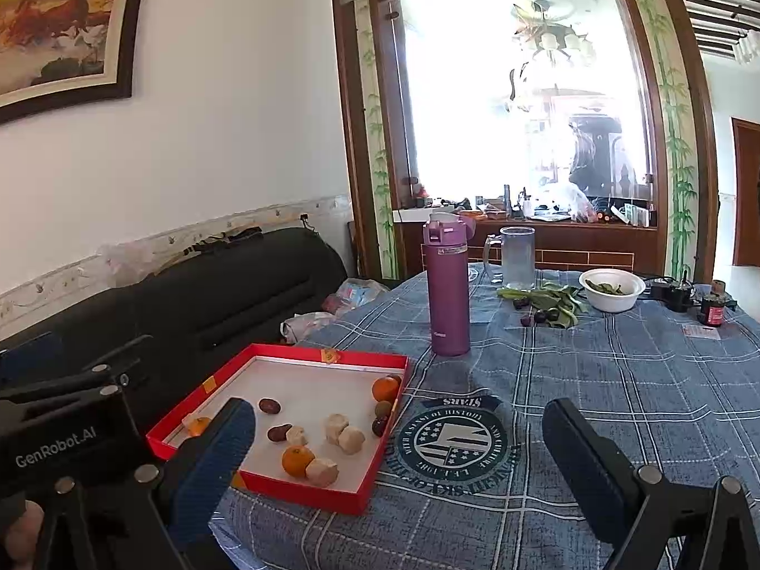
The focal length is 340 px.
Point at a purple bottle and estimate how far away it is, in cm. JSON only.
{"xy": [445, 234], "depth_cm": 46.2}
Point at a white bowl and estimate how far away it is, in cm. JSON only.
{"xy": [612, 305], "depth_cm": 57.6}
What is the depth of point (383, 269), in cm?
193.9
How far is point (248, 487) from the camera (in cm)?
26.6
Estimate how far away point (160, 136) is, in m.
0.999
